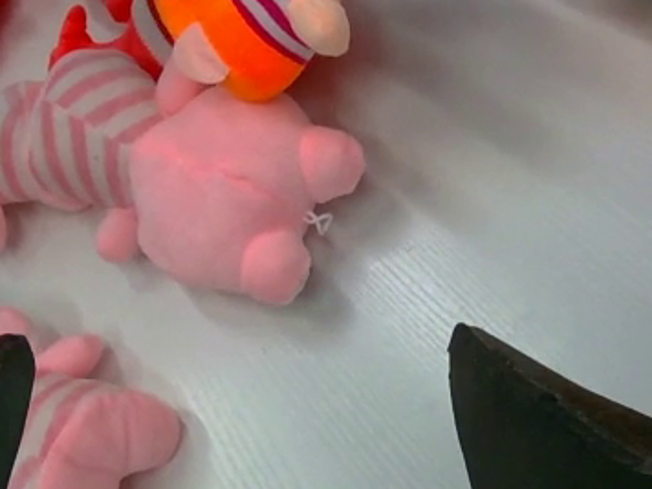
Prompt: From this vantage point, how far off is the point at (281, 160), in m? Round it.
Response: 0.35 m

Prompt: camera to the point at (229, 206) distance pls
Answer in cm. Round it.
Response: 35 cm

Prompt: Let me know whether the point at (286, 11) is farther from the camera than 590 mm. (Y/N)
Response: N

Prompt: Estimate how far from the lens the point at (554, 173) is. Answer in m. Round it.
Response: 0.37 m

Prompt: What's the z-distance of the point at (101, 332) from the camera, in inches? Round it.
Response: 17 in

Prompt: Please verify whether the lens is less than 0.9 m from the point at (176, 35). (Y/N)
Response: Y

